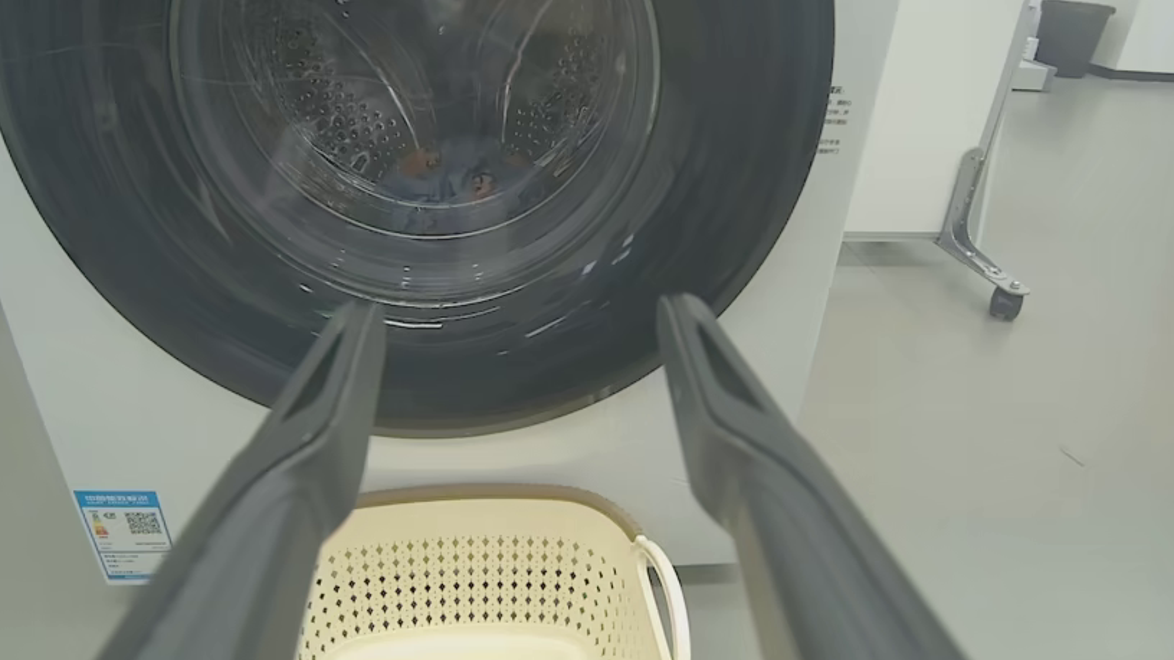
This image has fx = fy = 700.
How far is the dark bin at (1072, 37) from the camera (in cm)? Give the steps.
Actual size ≈ 25.7 cm
Endpoints: (1066, 76), (1079, 2)
Size in pixels = √((1079 − 1066)² + (76 − 2)²) = 75 px
Depth = focal length × actual size / size in pixels = 700 × 25.7 / 75 = 239.9 cm
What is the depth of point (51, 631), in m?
0.49
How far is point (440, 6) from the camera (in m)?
0.42
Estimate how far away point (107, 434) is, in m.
0.49
